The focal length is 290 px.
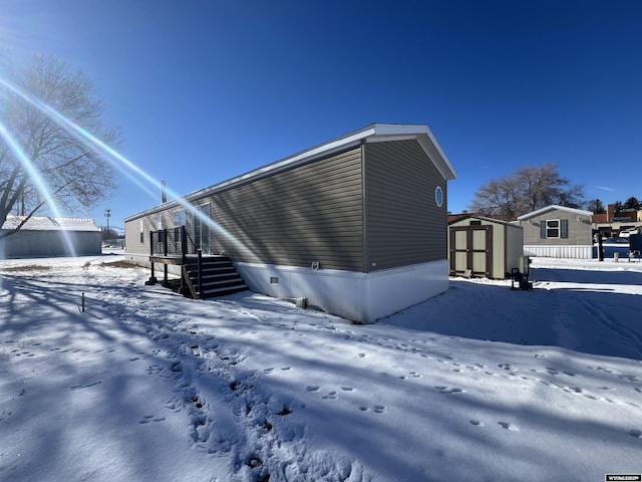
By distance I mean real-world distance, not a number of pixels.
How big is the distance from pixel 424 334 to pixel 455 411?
2572 millimetres

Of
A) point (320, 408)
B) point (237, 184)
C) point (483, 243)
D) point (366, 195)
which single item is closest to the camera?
point (320, 408)

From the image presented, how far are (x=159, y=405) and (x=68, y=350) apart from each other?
2511 millimetres

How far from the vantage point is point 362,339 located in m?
4.79

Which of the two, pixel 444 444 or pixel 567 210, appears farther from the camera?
pixel 567 210

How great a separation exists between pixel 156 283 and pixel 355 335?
857 cm

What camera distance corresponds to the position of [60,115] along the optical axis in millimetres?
13109

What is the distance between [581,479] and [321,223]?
5.53 metres

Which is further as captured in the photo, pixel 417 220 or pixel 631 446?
pixel 417 220

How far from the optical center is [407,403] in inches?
113

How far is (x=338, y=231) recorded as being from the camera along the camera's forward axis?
646 centimetres

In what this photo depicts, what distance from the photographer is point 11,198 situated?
13.0 m

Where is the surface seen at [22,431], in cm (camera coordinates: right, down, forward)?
(-251, 160, 241)

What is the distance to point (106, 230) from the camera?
57500 mm

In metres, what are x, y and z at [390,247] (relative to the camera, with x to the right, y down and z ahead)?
(1.65, 0.15, 6.78)

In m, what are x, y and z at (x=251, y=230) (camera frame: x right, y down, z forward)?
(-2.15, -0.32, 8.83)

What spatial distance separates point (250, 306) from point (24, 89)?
14.4 meters

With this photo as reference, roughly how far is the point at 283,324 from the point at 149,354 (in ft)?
7.31

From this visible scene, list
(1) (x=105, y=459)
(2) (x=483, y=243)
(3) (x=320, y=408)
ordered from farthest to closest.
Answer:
1. (2) (x=483, y=243)
2. (3) (x=320, y=408)
3. (1) (x=105, y=459)

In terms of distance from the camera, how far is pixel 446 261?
10070 mm

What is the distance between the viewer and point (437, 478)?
198 cm

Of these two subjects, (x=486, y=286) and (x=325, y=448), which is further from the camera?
(x=486, y=286)

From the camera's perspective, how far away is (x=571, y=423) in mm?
2561
